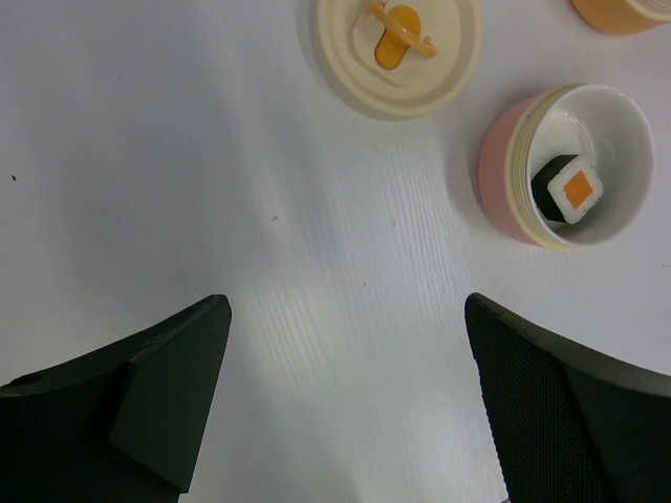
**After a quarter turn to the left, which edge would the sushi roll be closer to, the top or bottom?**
Top.

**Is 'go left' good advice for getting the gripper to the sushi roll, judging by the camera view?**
No.

